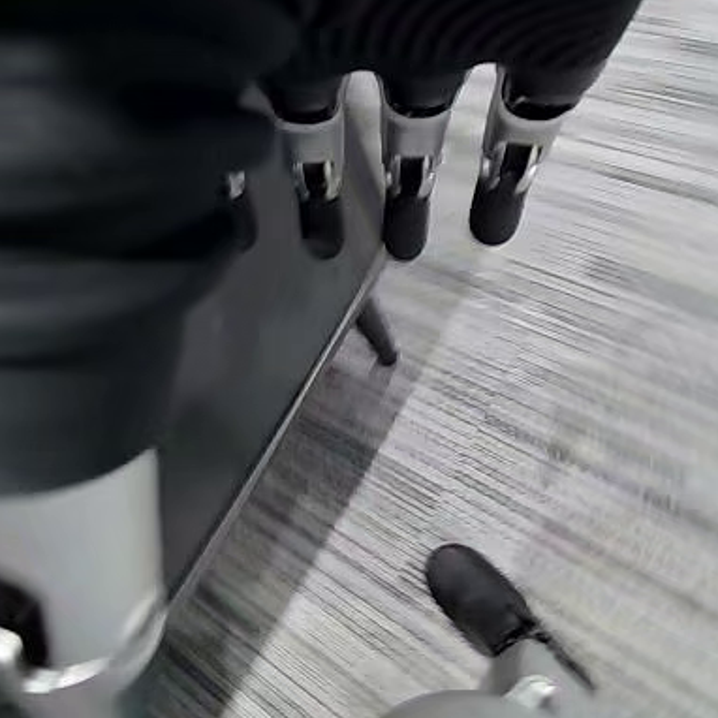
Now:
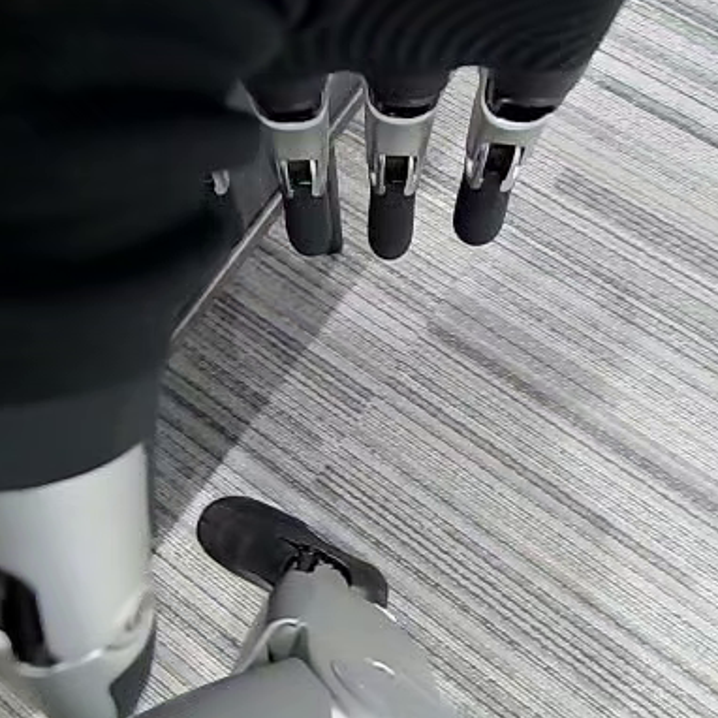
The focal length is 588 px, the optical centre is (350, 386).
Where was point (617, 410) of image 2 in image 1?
[685, 483]
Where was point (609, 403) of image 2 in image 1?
[676, 476]
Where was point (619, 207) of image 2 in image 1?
[656, 287]
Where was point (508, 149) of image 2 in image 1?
on the gripper
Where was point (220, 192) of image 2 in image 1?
on the gripper
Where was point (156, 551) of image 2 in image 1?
[262, 653]
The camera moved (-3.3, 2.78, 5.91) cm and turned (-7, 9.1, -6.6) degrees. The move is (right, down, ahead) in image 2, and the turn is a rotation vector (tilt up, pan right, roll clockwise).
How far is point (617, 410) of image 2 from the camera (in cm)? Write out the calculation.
Match in image 1: (685, 483)
Lens distortion: small
Corrected for the turn = (685, 483) rotated by (7, -9.1, 6.6) degrees = (559, 436)
Disparity in x = 559 - 617 = -58 px
Pixels from centre = 559 - 350 = 209 px
Depth = (focal length * move right - pixels from centre * move ahead) / disparity = (588 * (-3.3) - 209 * 5.91) / (-58) = (-1940.4 - 1235.19) / (-58) = -3175.59 / (-58) = 54.8 cm
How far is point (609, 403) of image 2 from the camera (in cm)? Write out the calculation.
Match in image 1: (676, 476)
Lens distortion: small
Corrected for the turn = (676, 476) rotated by (7, -9.1, 6.6) degrees = (552, 428)
Disparity in x = 552 - 609 = -57 px
Pixels from centre = 552 - 350 = 202 px
Depth = (focal length * move right - pixels from centre * move ahead) / disparity = (588 * (-3.3) - 202 * 5.91) / (-57) = (-1940.4 - 1193.82) / (-57) = -3134.22 / (-57) = 55.0 cm
